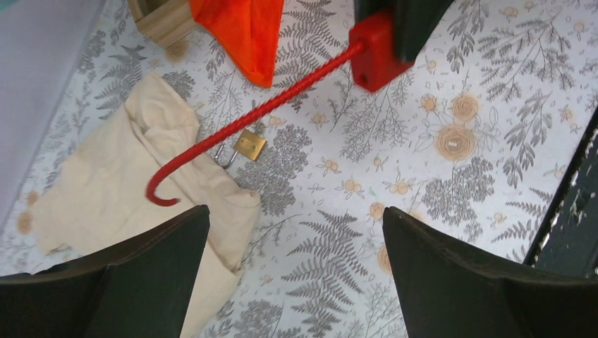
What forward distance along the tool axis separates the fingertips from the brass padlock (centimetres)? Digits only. 20.0
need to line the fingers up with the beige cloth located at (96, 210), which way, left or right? left
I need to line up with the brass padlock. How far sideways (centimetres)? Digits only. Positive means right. -6.4
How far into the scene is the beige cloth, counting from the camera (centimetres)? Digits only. 39.7
